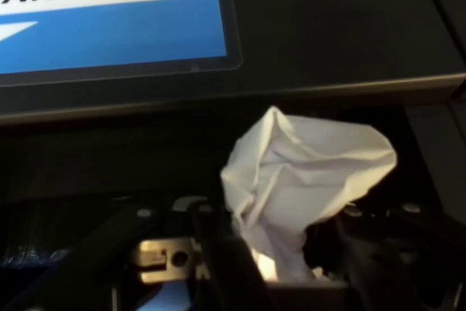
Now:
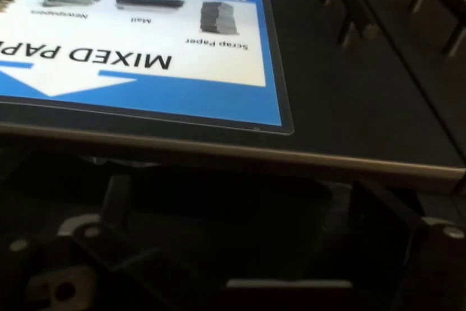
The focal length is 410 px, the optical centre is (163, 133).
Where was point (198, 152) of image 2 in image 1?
[126, 115]
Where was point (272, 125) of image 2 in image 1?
[215, 57]
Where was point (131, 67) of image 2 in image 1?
[28, 4]
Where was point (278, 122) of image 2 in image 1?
[222, 51]
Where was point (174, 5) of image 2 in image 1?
out of view
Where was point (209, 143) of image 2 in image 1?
[136, 102]
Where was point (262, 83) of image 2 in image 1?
out of view
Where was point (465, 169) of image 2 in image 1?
out of view
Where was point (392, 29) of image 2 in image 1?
out of view
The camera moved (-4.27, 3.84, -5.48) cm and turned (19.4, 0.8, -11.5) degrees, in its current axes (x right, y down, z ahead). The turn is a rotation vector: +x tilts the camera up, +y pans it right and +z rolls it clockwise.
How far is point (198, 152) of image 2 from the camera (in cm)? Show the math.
Same point in image 1: (126, 115)
Lens distortion: small
Corrected for the turn = (126, 115) rotated by (-19.4, -0.8, 11.5) degrees = (109, 248)
Shift in y = 248 - 152 = 96 px
Pixels from centre = 248 - 133 = 115 px
Depth = (focal length * move down - pixels from centre * move ahead) / shift = (410 * 3.84 - 115 * (-5.48)) / 96 = (1574.4 - (-630.2)) / 96 = 2204.6 / 96 = 23.0 cm
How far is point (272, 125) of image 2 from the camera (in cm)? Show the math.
Same point in image 1: (215, 57)
Lens distortion: small
Corrected for the turn = (215, 57) rotated by (-19.4, -0.8, 11.5) degrees = (209, 208)
Shift in y = 208 - 125 = 83 px
Pixels from centre = 208 - 133 = 75 px
Depth = (focal length * move down - pixels from centre * move ahead) / shift = (410 * 3.84 - 75 * (-5.48)) / 83 = (1574.4 - (-411)) / 83 = 1985.4 / 83 = 23.9 cm
